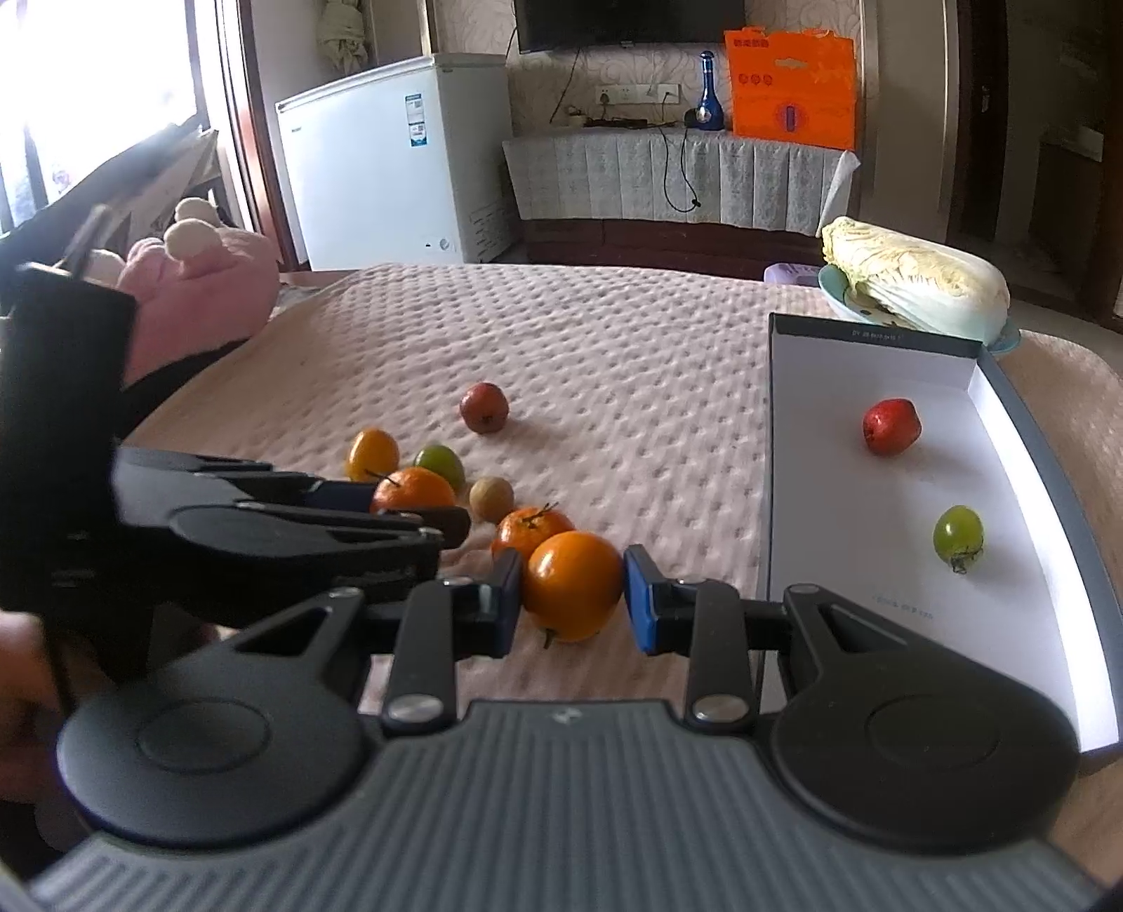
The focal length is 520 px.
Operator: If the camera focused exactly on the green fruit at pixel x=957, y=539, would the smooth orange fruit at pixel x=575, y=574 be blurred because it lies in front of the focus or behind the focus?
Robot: in front of the focus
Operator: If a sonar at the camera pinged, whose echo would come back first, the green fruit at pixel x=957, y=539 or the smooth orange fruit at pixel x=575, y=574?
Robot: the smooth orange fruit
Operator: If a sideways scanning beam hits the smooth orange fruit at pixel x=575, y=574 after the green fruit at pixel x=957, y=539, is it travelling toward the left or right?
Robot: left
